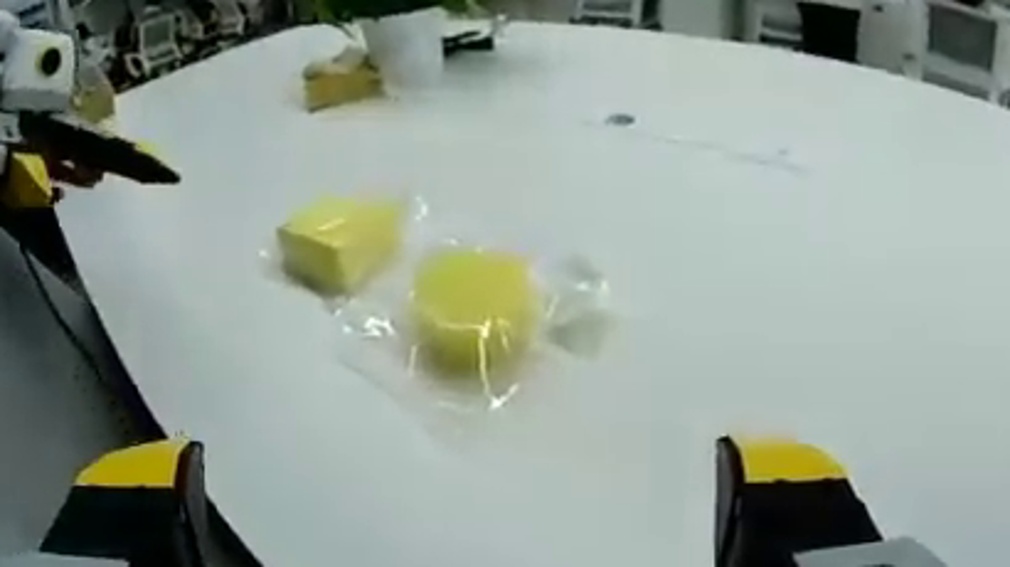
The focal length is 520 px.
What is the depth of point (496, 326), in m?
0.302
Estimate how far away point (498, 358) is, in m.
0.313
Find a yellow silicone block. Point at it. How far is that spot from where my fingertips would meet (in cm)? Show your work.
Where the fingertips would meet: pixel (501, 431), depth: about 12.8 cm
Yellow silicone block: pixel (336, 245), depth: about 38.7 cm
Forward = object depth - fingertip depth = 38.7 - 12.8 = 25.9 cm
Right of the fingertips: about -10.3 cm
Down from the fingertips: about -3.5 cm
Distance = sqrt(forward^2 + right^2 + down^2) = sqrt(25.9^2 + (-10.3)^2 + (-3.5)^2) = 28.1 cm
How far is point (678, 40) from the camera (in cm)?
100.5
